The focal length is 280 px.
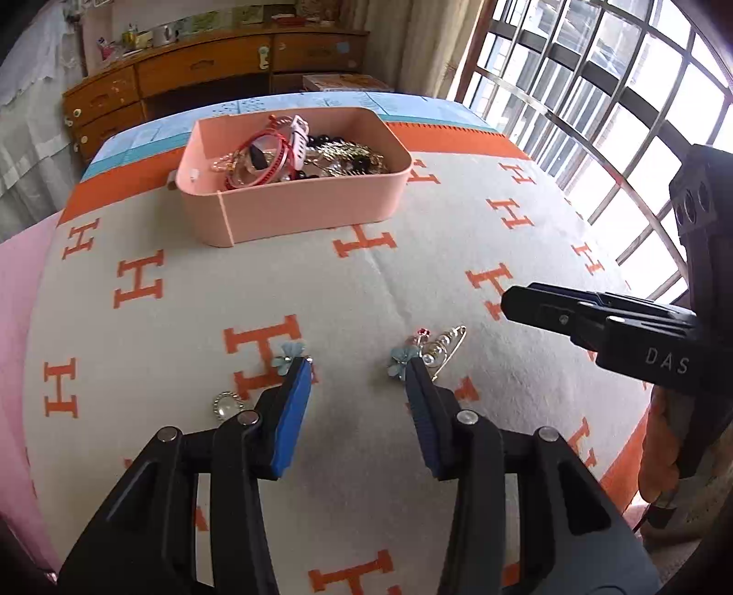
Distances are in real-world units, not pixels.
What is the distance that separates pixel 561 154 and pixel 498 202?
0.492 m

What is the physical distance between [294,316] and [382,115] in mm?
330

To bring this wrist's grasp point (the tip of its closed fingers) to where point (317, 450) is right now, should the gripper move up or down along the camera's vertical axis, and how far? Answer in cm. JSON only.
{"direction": "down", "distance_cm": 5.0}

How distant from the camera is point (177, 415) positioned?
12.1 cm

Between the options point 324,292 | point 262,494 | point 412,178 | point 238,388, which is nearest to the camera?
point 262,494

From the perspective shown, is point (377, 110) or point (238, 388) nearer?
point (238, 388)

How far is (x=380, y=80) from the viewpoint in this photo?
0.801 meters

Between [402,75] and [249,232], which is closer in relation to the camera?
[249,232]

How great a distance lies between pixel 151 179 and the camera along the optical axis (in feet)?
0.716

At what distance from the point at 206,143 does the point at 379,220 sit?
0.190 m

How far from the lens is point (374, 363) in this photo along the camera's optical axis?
158 mm

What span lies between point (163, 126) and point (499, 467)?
0.488m

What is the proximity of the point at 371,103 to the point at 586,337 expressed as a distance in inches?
16.61

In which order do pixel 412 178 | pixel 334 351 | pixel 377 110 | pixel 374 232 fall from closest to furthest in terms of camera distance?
1. pixel 334 351
2. pixel 374 232
3. pixel 412 178
4. pixel 377 110

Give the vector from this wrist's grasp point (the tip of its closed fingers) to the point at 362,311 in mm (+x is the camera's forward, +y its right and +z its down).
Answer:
(45, 2, -20)

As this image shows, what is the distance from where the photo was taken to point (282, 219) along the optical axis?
18.6 centimetres

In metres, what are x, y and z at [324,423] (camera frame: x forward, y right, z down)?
(0.135, -0.018, 0.072)

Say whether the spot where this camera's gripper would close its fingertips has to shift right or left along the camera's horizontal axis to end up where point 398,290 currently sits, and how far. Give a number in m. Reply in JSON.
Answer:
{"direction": "right", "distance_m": 0.027}

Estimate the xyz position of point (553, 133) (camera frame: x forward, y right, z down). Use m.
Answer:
(0.505, 0.489, -0.387)

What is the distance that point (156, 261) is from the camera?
171 millimetres

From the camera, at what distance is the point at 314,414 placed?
0.451 feet

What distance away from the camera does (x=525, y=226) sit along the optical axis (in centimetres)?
25.6

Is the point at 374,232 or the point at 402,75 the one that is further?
the point at 402,75

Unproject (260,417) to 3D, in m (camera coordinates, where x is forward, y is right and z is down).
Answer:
(0.077, -0.031, 0.041)

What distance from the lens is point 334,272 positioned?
188mm

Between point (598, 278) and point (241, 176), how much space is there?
0.390m

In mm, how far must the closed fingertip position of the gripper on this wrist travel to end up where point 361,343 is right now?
33
